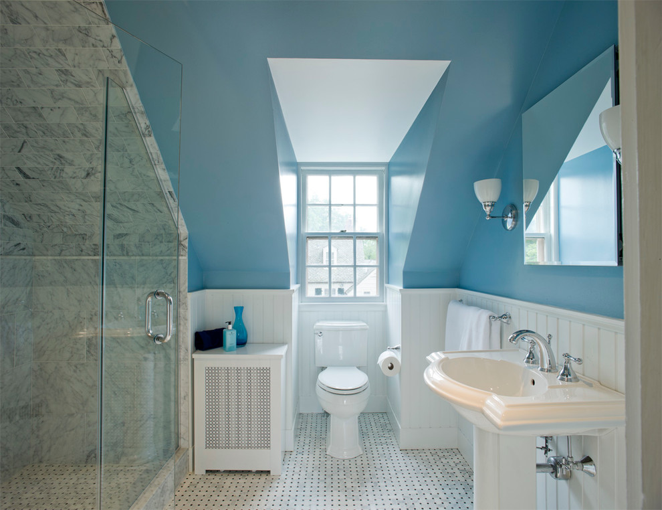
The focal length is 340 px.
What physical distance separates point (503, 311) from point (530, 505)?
2.97 feet

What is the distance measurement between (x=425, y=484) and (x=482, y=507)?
0.85m

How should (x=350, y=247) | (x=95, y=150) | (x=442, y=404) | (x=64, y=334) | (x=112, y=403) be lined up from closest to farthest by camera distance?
(x=112, y=403) → (x=95, y=150) → (x=64, y=334) → (x=442, y=404) → (x=350, y=247)

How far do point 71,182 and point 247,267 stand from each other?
1.14 metres

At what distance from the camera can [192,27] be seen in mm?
1465

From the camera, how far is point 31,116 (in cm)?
148

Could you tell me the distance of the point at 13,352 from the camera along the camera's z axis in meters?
1.78

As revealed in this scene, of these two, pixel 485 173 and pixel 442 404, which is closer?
pixel 485 173

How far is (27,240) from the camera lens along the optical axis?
183 centimetres

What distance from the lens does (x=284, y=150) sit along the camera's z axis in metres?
2.25

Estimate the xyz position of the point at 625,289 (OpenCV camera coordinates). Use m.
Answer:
(0.26, 0.03, 0.30)

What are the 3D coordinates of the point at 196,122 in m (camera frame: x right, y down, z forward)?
(-0.70, -0.69, 1.80)

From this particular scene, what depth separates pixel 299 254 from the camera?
9.93 feet

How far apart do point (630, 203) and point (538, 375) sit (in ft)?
3.86

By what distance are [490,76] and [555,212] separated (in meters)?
0.72

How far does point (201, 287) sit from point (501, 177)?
6.83 ft

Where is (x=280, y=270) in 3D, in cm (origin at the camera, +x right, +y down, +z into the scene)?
(-37, 11, 251)

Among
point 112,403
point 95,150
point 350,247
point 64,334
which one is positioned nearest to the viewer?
point 112,403

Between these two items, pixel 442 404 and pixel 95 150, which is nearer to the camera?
pixel 95 150

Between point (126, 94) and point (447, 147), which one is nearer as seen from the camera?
point (126, 94)

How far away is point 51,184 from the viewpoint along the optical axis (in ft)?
5.60

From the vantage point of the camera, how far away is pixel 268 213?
87.2 inches

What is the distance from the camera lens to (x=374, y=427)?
2.67 metres
